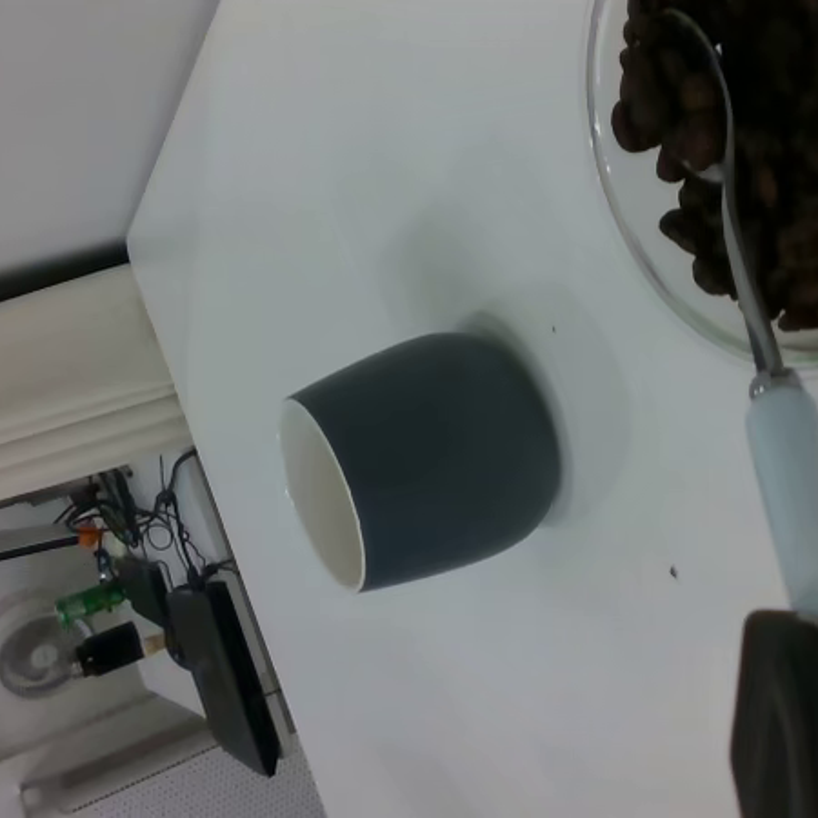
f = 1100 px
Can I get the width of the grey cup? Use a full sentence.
The estimated width of the grey cup is 114 mm.
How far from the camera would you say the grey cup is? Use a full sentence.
The camera is separated from the grey cup by 408 mm.
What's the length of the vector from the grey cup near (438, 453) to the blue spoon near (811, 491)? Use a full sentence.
The grey cup and the blue spoon are 269 mm apart.
